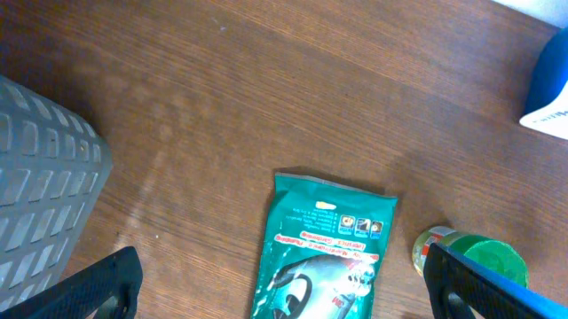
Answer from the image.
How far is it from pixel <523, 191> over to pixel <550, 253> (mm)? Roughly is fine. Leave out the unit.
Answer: 80
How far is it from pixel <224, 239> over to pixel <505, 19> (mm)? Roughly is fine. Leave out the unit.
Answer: 450
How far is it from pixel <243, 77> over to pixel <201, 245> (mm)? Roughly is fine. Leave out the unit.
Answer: 203
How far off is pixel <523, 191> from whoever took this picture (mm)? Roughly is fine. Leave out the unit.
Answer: 350
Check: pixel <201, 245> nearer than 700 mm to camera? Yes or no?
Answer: yes
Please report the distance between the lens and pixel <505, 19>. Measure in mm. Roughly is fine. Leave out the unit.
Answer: 370
